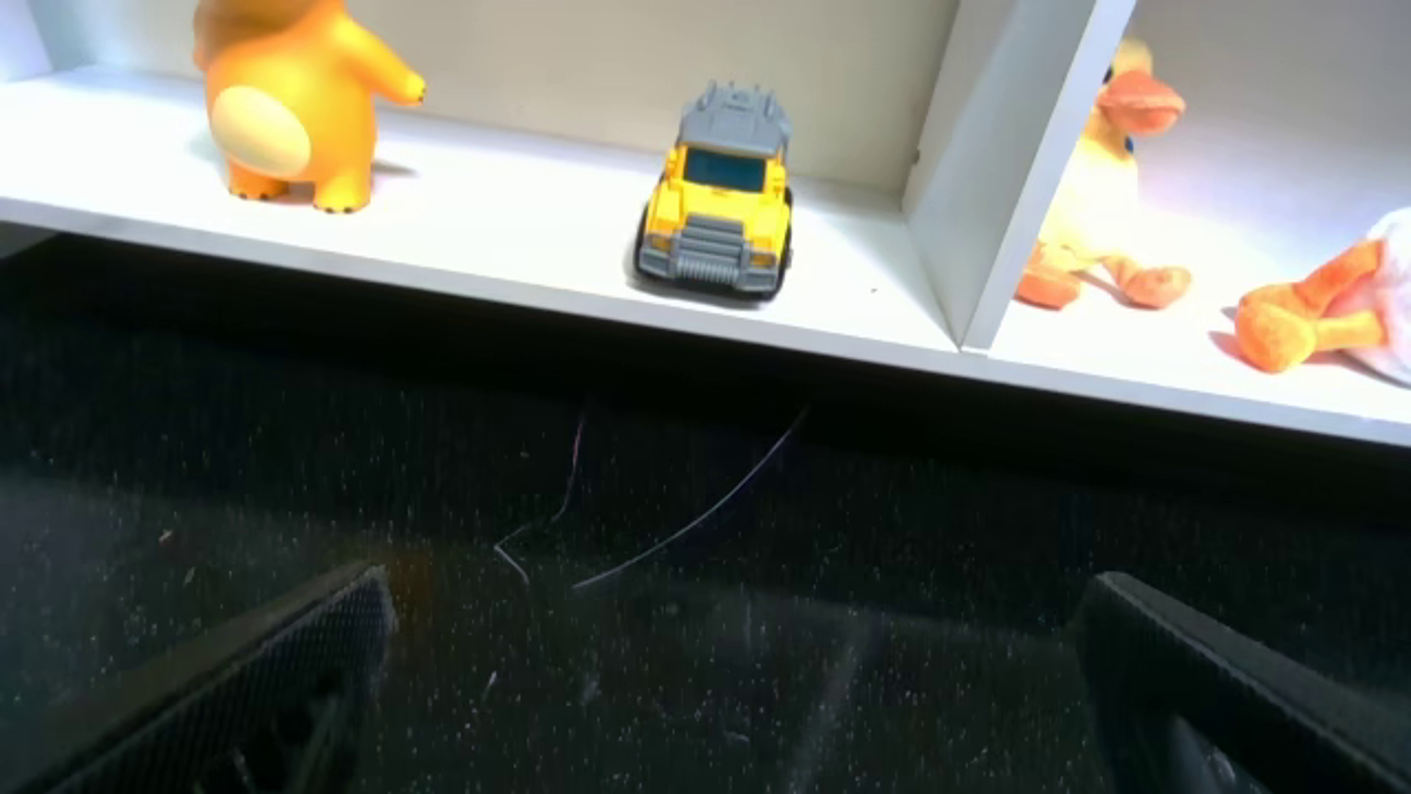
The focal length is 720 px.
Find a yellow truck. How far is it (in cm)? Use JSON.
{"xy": [717, 188], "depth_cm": 27.7}
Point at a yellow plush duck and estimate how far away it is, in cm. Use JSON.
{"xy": [1101, 188], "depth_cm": 33.2}
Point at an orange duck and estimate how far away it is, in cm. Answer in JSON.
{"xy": [298, 100], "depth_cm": 28.4}
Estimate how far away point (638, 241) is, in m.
0.292
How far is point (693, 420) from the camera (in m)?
0.387
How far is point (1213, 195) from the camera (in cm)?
38.6
